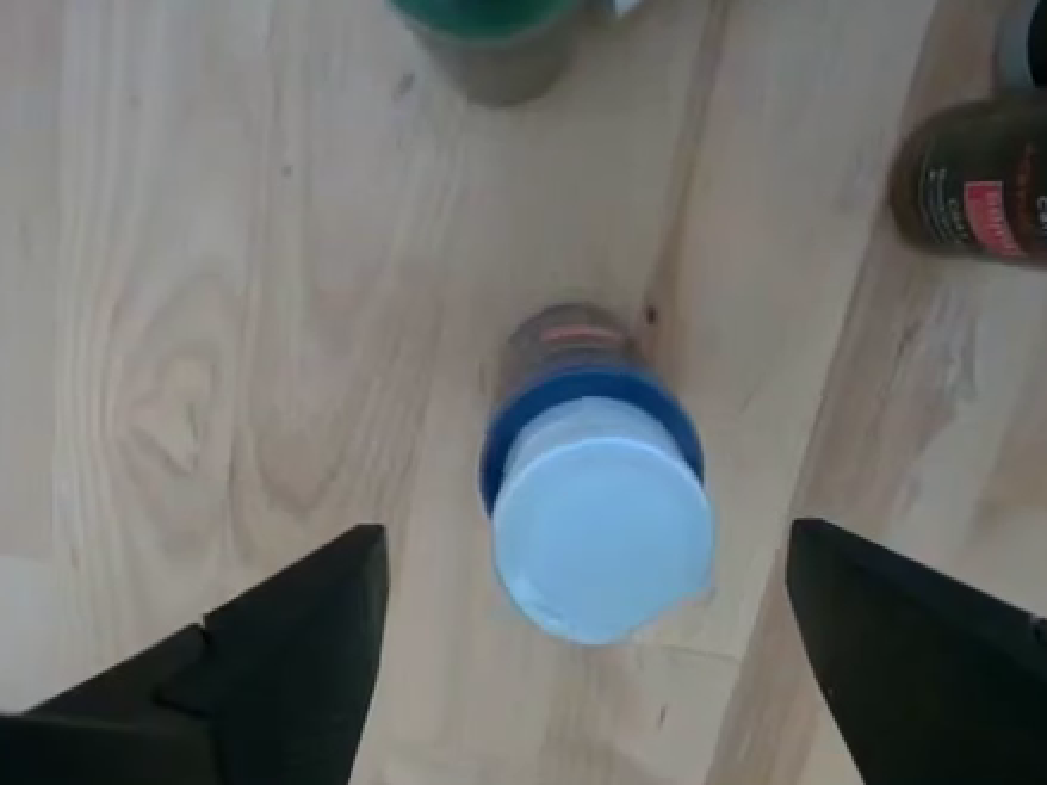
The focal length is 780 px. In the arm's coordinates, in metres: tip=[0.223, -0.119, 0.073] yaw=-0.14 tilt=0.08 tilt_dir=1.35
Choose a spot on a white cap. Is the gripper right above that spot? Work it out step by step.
White cap: at (599, 495)
Where the gripper would land: (583, 548)
Gap right in the image ≈ 0.000 m
Gap up in the image ≈ 0.017 m
Image right, in the arm's axes = (cos(yaw), sin(yaw)) = (cos(-0.14), sin(-0.14)) = (0.990, -0.140)
Image up, in the arm's axes = (-sin(yaw), cos(yaw)) = (0.140, 0.990)
Move = gap right × image right + gap up × image up = 0.000 × (0.990, -0.140) + 0.017 × (0.140, 0.990) = (0.002, 0.017) m
New position = tip + move = (0.223, -0.119) + (0.002, 0.017) = (0.225, -0.102) m
Length of the move = √(0.002² + 0.017²) = 0.017 m
Lined up (within 0.02 m)? 0.017 < 0.02, so yes
